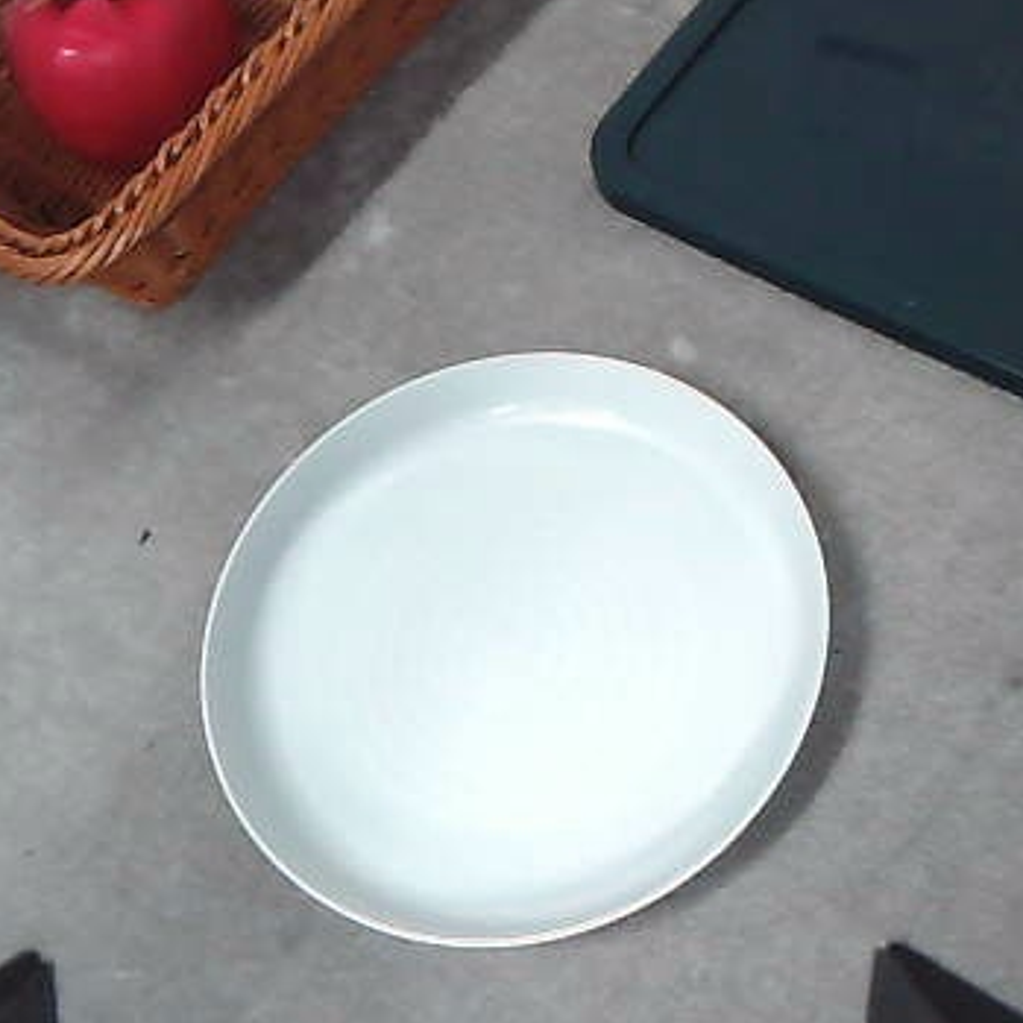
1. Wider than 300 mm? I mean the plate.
no
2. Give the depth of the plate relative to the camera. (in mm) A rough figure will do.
Depth: 394 mm.
